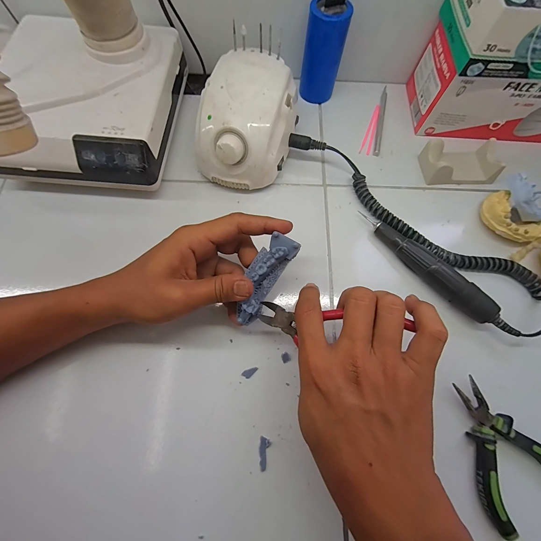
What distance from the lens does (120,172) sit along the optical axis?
28.3cm

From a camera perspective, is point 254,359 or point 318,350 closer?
point 318,350

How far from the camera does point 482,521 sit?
22.4cm

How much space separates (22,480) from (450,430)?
42.5 centimetres

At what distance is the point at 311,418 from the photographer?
0.596 feet

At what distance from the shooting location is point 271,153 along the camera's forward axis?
29.7 cm

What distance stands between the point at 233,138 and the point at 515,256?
0.347 m

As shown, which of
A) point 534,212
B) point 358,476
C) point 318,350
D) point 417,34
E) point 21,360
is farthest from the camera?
point 417,34

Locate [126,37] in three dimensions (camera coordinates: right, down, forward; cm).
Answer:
(-15.4, -24.9, 28.0)

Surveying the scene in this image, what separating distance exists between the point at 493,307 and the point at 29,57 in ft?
1.858

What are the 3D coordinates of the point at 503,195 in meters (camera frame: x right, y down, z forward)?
(0.272, -0.088, 0.307)

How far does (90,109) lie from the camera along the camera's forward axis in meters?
0.280

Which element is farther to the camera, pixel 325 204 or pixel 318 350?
pixel 325 204

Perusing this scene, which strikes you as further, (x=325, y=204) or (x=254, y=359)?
(x=325, y=204)

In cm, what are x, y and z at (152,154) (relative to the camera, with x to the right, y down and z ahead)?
(-13.0, -12.7, 28.7)

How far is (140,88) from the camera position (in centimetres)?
29.5

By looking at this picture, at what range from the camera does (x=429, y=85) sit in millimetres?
334

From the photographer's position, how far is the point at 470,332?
28.2 centimetres

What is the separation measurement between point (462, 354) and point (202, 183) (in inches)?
14.00

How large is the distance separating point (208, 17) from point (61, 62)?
0.637ft

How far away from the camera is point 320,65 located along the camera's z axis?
0.347 m

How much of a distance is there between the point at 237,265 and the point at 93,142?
0.195 metres

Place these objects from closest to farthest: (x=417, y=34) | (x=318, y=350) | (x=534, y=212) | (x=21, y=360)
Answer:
(x=318, y=350), (x=21, y=360), (x=534, y=212), (x=417, y=34)
